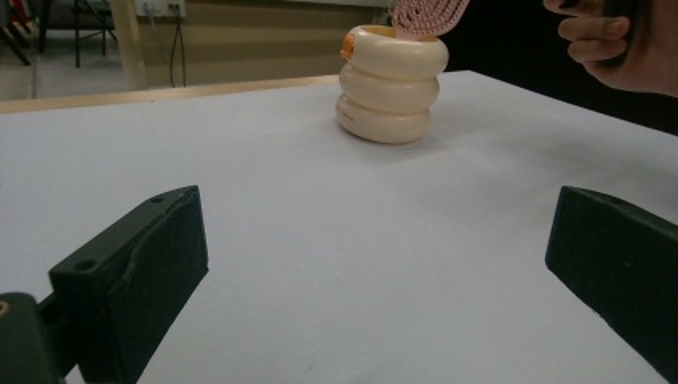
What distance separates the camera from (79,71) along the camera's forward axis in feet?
8.047

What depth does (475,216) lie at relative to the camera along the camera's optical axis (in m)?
0.269

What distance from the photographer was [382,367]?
6.16 inches

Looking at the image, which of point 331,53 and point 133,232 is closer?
point 133,232

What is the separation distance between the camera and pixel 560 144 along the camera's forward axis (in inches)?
16.48

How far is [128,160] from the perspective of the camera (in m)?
0.276

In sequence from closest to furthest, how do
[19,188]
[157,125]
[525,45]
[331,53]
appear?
[19,188] → [157,125] → [525,45] → [331,53]

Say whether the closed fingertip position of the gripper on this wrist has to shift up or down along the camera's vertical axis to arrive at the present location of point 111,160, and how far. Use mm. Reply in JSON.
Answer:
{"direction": "up", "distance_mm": 27}

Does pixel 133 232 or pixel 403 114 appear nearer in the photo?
pixel 133 232

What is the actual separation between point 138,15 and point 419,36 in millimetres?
1373

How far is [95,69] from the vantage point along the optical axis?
250.9cm

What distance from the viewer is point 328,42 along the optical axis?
1708 mm

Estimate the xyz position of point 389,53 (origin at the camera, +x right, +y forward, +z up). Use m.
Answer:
(0.044, 0.307, 0.123)

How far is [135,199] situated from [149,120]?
138 mm

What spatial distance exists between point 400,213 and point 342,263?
0.071 m

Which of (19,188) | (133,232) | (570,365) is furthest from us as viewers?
(19,188)

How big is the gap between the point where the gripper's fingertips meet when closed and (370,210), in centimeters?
14.8

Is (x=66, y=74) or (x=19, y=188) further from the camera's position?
(x=66, y=74)

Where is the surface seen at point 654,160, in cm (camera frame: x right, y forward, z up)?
(37.4, 40.8, 3.8)

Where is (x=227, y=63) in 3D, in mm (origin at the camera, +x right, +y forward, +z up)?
(-487, 1514, 566)

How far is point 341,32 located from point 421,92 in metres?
1.551

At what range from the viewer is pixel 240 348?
0.512ft

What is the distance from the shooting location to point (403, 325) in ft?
0.581

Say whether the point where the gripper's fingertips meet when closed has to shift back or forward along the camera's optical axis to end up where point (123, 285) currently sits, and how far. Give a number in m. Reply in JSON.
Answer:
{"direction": "back", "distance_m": 0.052}

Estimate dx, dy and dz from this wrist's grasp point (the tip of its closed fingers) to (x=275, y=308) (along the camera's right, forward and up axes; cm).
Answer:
(-4.2, 6.5, -5.7)

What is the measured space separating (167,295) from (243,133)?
285mm

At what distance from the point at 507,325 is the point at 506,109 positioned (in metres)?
0.409
